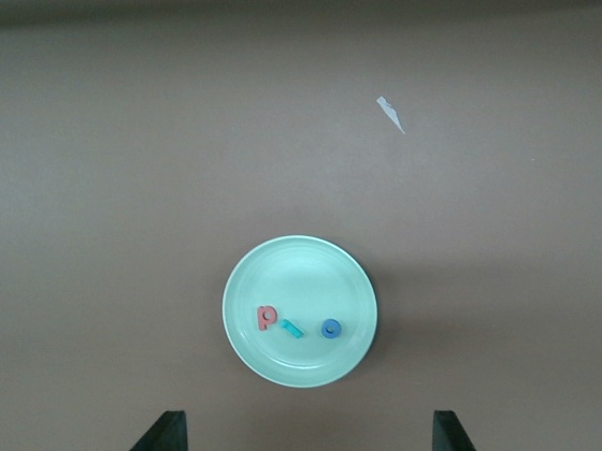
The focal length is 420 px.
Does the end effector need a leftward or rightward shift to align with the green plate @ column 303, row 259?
Left
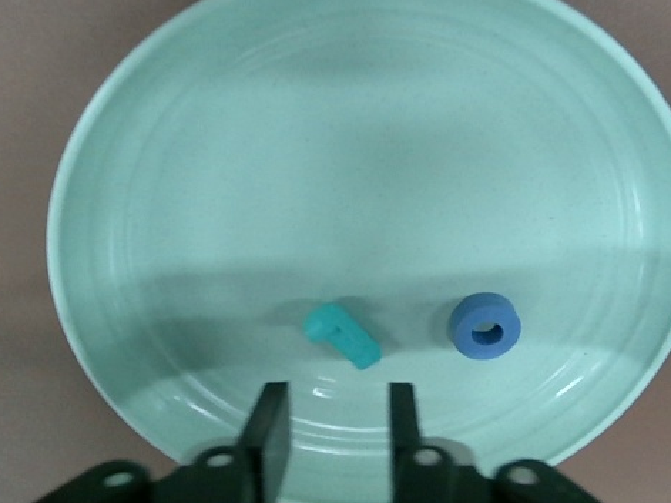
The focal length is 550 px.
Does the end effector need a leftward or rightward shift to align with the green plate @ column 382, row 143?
Right
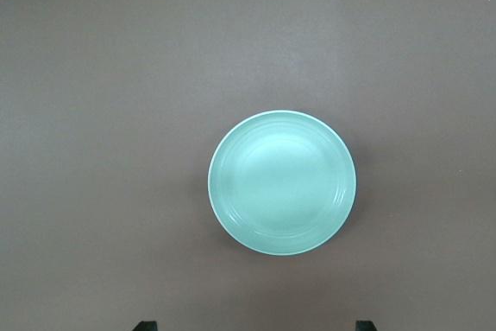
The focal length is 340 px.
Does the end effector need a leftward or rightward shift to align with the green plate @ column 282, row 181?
Right
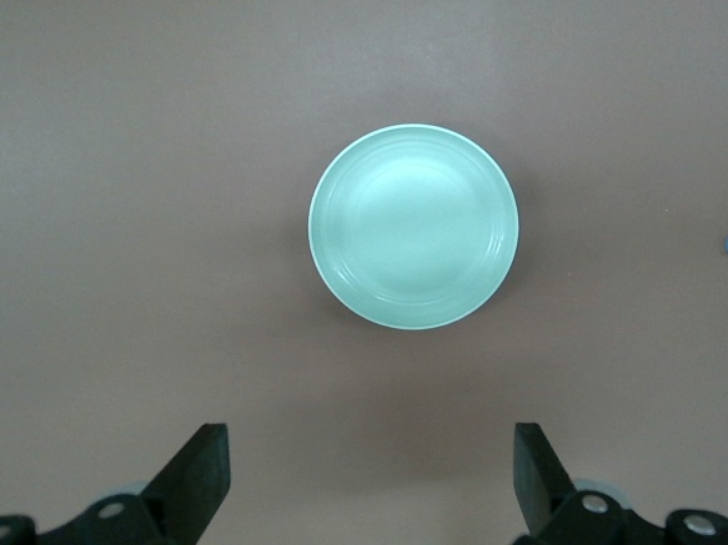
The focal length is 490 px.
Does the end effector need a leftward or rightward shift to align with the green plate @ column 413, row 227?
Right
